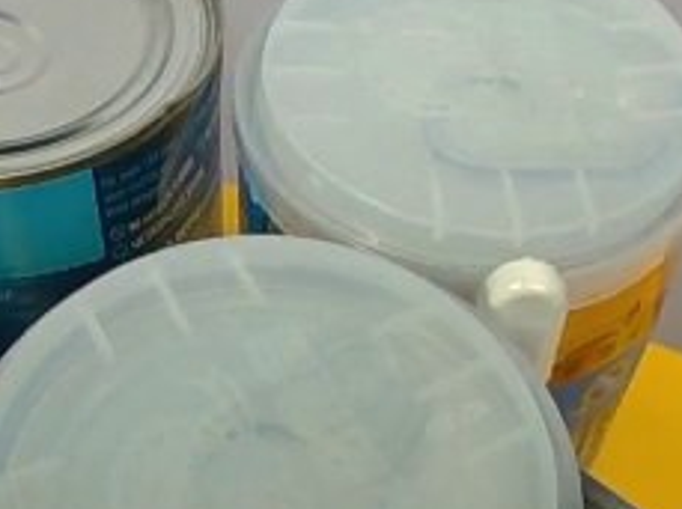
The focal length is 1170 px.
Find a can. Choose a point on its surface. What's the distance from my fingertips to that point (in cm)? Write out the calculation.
Where the fingertips would meet: pixel (268, 495), depth ~ 14.9 cm
Can: pixel (466, 105), depth ~ 15.2 cm
Ahead = object depth - fingertip depth = 15.2 - 14.9 = 0.3 cm
Right of the fingertips ~ 2.6 cm
Down from the fingertips ~ -5.1 cm
Straight-line distance = sqrt(ahead**2 + right**2 + down**2) = sqrt(0.3**2 + 2.6**2 + (-5.1)**2) = 5.7 cm
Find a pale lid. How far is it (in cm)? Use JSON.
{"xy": [266, 495], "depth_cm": 11.6}
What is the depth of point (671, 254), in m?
0.154
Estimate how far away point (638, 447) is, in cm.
29.0
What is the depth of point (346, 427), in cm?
12.1
